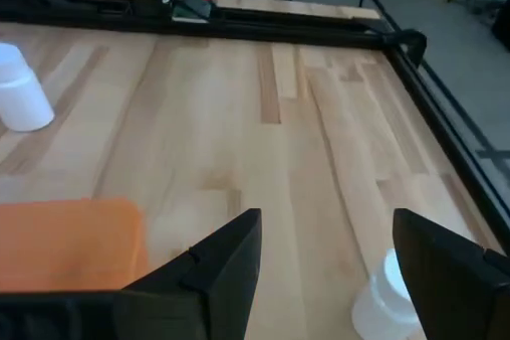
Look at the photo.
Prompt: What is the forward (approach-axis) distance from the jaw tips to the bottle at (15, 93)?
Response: I'd say 19.6 cm.

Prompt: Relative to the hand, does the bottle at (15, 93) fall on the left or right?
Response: left

